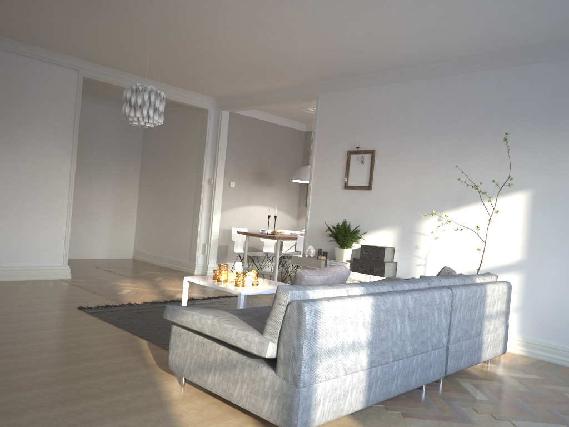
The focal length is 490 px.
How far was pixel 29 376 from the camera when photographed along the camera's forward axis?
9.51 feet

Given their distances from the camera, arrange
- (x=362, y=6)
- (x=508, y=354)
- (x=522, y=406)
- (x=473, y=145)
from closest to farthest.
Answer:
(x=522, y=406) → (x=362, y=6) → (x=508, y=354) → (x=473, y=145)

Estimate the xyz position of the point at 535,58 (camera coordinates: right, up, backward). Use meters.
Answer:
(2.29, 1.49, -4.50)

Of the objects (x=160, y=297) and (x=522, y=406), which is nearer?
(x=522, y=406)

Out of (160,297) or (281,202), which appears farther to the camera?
(281,202)

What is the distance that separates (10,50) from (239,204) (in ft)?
13.0

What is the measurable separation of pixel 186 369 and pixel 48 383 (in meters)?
0.79

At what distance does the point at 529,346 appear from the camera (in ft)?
14.5

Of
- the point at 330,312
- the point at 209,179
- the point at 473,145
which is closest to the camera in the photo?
the point at 330,312

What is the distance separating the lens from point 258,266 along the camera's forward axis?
8724mm

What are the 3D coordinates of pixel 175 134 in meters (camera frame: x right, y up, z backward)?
(-1.85, 1.47, -8.39)

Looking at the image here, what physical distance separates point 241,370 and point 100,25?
3959mm

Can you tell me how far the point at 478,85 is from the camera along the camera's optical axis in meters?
4.90

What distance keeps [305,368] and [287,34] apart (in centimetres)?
347

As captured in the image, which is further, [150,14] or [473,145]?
[473,145]

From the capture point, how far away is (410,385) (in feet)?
9.69

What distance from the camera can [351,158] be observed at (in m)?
5.95

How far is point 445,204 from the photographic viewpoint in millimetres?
5076

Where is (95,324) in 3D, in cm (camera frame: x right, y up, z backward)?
(-161, -88, -420)

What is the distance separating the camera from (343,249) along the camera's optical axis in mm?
5650

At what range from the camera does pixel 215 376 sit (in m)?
2.64

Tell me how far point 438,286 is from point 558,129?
6.85 ft

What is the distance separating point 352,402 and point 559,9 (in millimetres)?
3241
